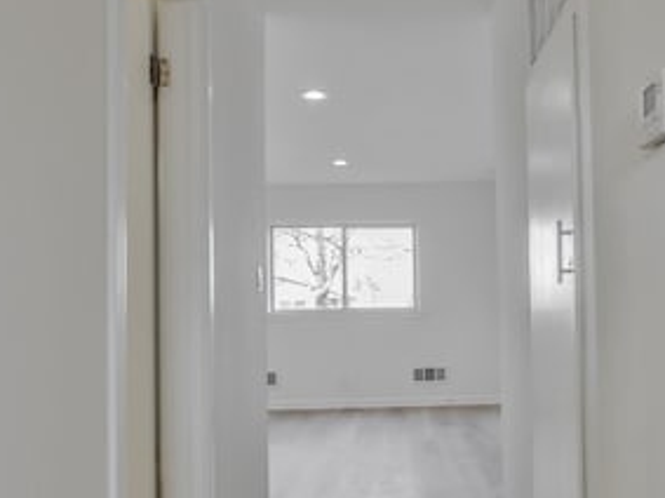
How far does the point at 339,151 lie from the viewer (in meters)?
6.73

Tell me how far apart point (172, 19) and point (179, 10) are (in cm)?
3

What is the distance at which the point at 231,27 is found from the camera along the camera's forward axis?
2858 mm

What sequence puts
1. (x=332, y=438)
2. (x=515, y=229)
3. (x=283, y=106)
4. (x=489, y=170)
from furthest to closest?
(x=489, y=170), (x=332, y=438), (x=283, y=106), (x=515, y=229)

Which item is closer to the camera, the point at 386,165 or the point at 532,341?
the point at 532,341

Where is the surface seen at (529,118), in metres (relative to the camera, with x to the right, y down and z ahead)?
(0.65, -0.42, 2.44)

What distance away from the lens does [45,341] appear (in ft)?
4.32

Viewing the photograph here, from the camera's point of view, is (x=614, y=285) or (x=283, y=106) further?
(x=283, y=106)

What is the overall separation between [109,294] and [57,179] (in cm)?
29

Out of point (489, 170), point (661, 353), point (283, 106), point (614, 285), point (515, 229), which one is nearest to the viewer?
point (661, 353)

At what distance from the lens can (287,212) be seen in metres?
8.51

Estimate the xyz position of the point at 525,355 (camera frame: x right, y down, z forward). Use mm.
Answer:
(724, 400, 2776)

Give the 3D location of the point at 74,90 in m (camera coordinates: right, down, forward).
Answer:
(-0.45, -0.28, 1.47)

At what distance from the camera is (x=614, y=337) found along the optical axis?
1569 mm

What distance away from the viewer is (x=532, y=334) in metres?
2.45

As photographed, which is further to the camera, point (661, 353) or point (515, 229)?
point (515, 229)

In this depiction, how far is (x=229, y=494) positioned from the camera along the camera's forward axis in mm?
2613

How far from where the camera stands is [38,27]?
1.33 meters

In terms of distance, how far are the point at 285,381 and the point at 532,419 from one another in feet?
19.8

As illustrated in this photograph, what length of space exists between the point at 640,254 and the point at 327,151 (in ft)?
17.8

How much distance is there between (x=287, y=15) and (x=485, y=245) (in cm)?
505

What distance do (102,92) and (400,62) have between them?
2926 mm

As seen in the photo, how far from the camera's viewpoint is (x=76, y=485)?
4.60 feet
